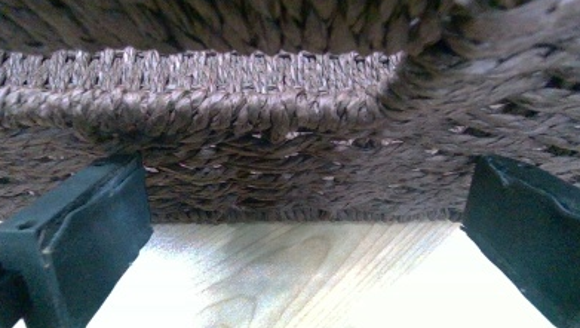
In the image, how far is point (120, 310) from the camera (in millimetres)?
118

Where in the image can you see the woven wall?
[269,138]

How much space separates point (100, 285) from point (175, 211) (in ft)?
0.15

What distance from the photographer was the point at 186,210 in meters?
0.11

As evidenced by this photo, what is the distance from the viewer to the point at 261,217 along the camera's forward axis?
0.417 ft

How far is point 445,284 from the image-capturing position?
12.5 centimetres

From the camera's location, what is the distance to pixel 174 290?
0.399 ft

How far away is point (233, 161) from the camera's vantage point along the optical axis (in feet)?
0.27

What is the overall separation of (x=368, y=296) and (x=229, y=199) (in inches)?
2.60

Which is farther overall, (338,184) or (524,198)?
(338,184)

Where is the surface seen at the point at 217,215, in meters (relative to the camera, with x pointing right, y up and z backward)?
(-0.028, -0.020, -0.125)

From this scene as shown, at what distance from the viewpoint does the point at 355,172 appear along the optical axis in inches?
3.52

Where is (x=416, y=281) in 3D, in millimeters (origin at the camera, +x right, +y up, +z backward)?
(49, -46, -125)

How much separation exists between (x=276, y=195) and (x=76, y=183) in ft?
0.17

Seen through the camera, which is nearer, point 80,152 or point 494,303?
point 80,152

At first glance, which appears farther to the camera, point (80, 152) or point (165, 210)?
point (165, 210)

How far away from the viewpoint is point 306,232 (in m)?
0.13

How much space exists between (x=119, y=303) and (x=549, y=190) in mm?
137
